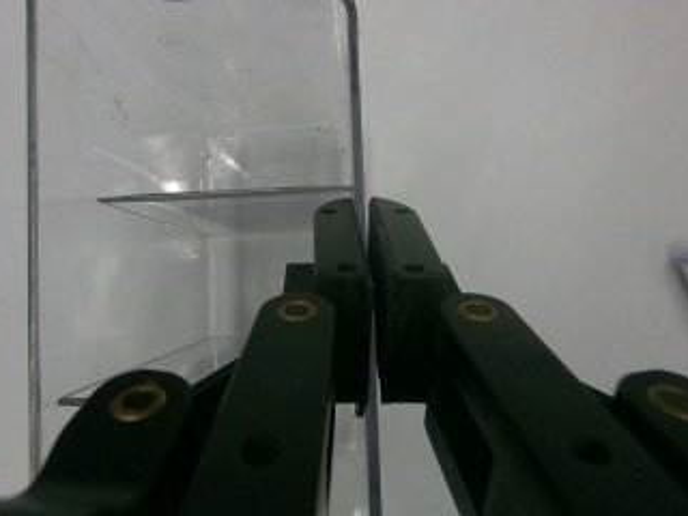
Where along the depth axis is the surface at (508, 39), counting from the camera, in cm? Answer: 19.9
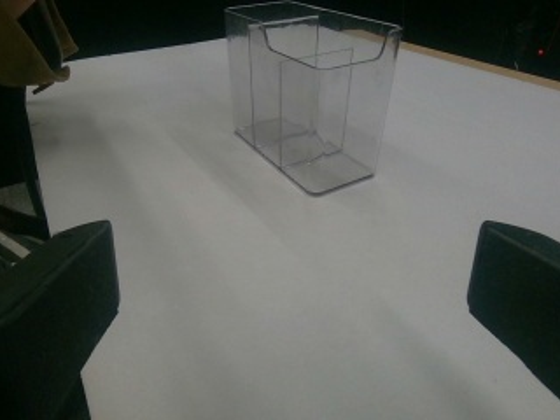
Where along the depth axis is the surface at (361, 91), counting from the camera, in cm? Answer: 24.3
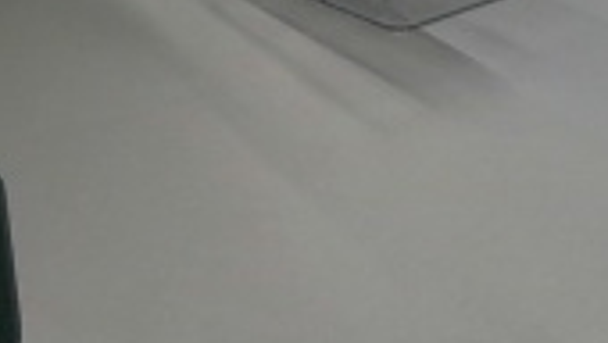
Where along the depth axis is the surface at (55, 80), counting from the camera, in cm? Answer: 29.7
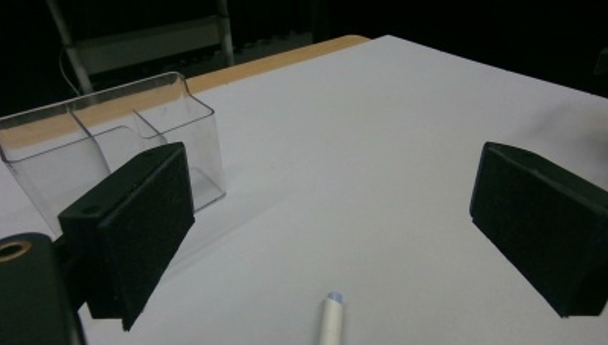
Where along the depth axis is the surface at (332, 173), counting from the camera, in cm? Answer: 34.8
